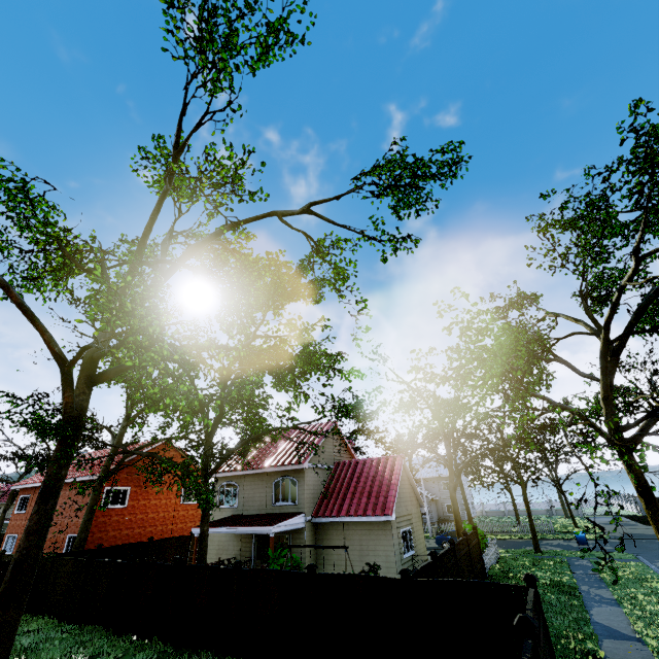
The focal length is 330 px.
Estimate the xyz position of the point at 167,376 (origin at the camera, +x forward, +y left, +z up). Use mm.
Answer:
(10953, 5391, -1557)

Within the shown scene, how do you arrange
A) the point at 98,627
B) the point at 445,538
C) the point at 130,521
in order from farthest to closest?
the point at 445,538 > the point at 130,521 > the point at 98,627

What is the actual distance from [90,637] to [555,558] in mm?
26222

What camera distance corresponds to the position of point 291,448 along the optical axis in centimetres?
2325

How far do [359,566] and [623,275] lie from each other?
61.6 ft

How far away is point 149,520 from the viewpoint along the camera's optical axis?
1078 inches

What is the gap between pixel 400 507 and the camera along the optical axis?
20.1 m

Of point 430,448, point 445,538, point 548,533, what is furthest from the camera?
point 548,533

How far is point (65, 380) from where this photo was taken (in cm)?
1366

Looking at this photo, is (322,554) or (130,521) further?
(130,521)

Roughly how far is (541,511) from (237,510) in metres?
51.6

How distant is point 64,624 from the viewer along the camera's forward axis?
47.6 ft

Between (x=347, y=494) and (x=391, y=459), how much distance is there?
372 cm

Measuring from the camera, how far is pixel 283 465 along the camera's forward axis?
838 inches

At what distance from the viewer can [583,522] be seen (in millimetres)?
41375

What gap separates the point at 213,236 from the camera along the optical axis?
17.9 m

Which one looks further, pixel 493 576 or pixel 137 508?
pixel 137 508

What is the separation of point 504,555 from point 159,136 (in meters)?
35.7

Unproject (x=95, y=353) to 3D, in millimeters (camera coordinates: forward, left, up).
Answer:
(15078, 10720, -1107)

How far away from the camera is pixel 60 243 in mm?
16406

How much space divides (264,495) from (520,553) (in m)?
19.8

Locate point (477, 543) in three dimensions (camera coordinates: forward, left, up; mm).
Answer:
(17891, -8023, -11601)

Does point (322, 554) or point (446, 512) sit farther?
point (446, 512)
